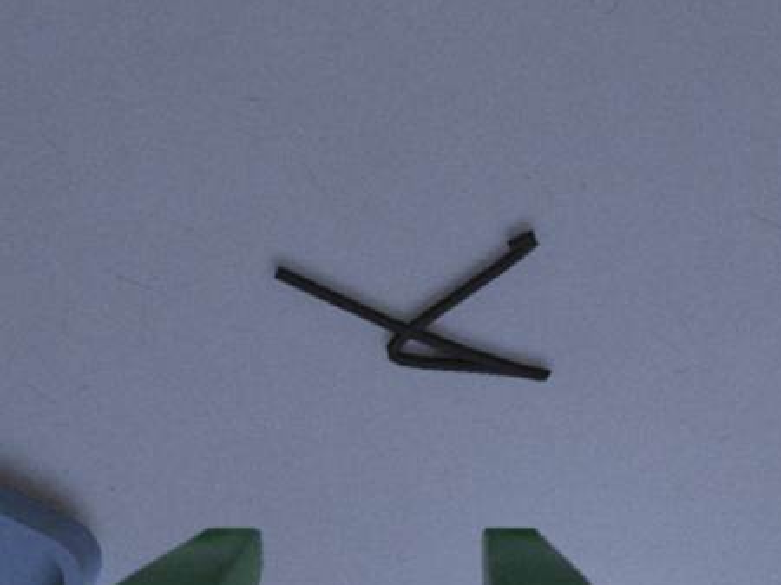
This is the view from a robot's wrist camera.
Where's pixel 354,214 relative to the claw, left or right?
I'm going with left.
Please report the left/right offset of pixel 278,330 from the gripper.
Just about 2.3 inches to the left.
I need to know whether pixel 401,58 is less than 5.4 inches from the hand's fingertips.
no
